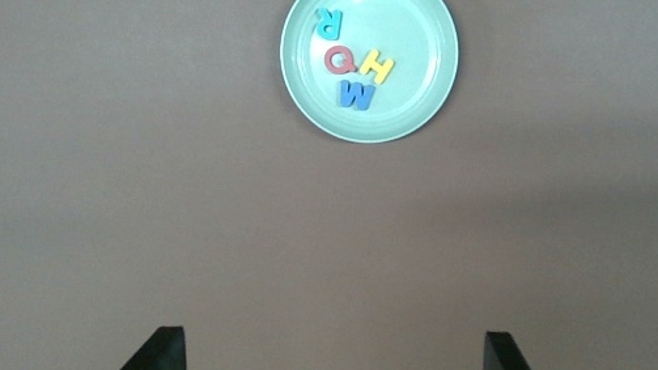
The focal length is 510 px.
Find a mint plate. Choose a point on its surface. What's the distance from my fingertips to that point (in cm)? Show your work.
Where the fingertips would meet: pixel (335, 356), depth: about 16.4 cm
Mint plate: pixel (416, 1), depth: about 57.1 cm
Forward = object depth - fingertip depth = 57.1 - 16.4 = 40.7 cm
Right of the fingertips: about 6.5 cm
Down from the fingertips: about -24.6 cm
Distance = sqrt(forward^2 + right^2 + down^2) = sqrt(40.7^2 + 6.5^2 + (-24.6)^2) = 48.0 cm
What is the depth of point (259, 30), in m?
0.59
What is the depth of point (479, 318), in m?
0.65
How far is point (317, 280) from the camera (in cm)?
64.1
